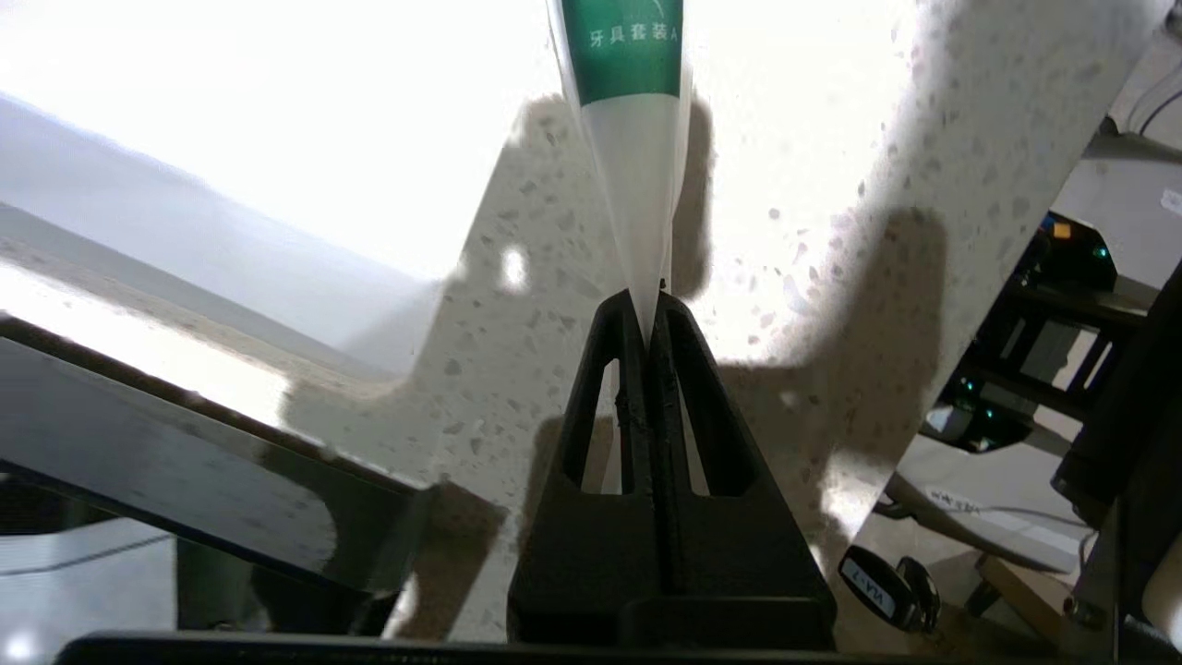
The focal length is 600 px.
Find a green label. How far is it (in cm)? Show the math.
Location: (621, 30)
Opposite edges: (571, 52), (681, 52)
Span in pixels = 681 - 571 = 110 px
Actual span ≈ 2.0 cm
Distance from the camera = focal length × actual span / span in pixels = 600 × 2.0 / 110 = 10.9 cm
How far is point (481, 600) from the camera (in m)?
0.17
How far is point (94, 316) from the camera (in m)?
0.15
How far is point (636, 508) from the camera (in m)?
0.08
